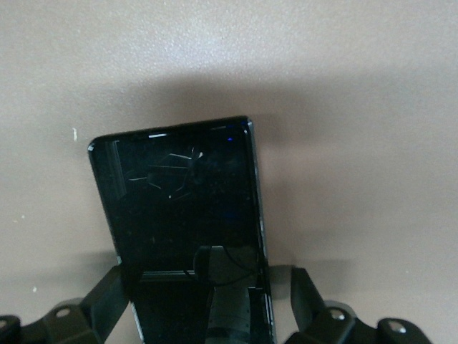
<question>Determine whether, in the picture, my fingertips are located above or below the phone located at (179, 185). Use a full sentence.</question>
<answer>The fingertips appear below the phone located at (179, 185) in the picture.</answer>
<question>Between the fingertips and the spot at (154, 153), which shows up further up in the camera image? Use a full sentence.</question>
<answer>In the camera image, the spot at (154, 153) appears further up.</answer>
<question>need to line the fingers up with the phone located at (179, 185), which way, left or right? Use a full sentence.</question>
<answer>To reach the phone located at (179, 185), the hand has to go left.</answer>
